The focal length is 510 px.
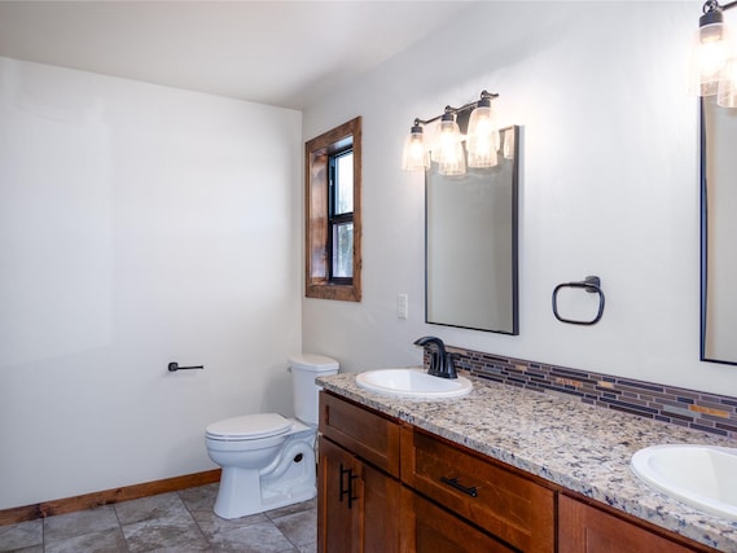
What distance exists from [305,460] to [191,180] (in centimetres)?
182

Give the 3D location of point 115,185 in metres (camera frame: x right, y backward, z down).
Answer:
(-1.44, -2.98, -0.52)

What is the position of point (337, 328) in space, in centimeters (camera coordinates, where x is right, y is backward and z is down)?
(-19, -310, 31)

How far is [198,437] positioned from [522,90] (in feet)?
8.85

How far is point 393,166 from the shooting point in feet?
8.40

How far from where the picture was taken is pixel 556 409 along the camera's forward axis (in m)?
1.53

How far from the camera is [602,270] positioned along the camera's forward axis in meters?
1.55

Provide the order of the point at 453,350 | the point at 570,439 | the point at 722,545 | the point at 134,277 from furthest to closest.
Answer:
the point at 134,277
the point at 453,350
the point at 570,439
the point at 722,545

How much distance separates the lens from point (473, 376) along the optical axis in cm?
203

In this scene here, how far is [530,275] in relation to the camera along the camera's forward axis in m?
1.81

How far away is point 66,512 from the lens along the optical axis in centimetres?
283

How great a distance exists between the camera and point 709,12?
1.16 meters

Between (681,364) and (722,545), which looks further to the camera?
(681,364)

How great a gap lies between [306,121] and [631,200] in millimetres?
2475

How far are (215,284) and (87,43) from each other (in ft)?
4.73

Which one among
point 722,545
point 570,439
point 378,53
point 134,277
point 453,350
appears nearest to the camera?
point 722,545

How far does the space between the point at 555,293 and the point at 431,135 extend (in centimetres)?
98

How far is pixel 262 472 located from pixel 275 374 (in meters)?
0.74

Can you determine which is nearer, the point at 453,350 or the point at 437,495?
the point at 437,495

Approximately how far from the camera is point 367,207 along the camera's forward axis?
2793 millimetres

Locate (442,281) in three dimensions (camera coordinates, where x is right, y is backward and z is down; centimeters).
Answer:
(32, -222, 2)

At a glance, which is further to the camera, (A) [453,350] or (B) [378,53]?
(B) [378,53]

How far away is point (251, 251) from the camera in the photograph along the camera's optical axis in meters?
3.38
